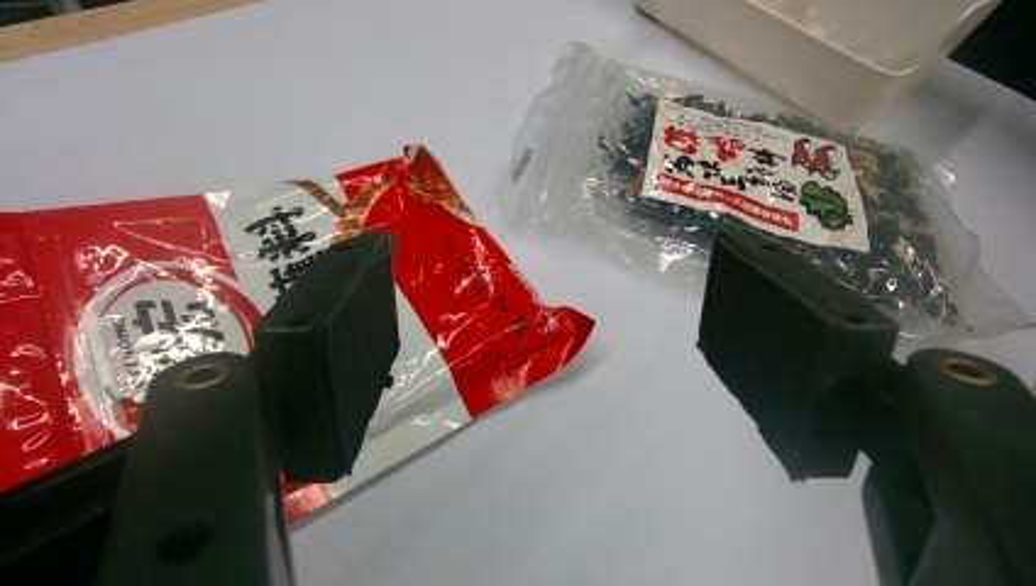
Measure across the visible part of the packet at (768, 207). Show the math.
Real size: about 28.0 cm
Endpoints: (522, 128), (989, 278)
Apparent size = sqrt((989 - 522)^2 + (278 - 128)^2) = 490 px
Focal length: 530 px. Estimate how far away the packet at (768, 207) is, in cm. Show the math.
Depth = focal length * real size / apparent size = 530 * 28.0 / 490 = 30.3 cm
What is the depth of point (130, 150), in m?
0.269
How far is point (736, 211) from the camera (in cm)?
27.9
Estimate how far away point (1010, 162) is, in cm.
40.0
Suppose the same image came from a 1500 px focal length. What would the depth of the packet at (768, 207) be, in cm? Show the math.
Depth = focal length * real size / apparent size = 1500 * 28.0 / 490 = 85.7 cm
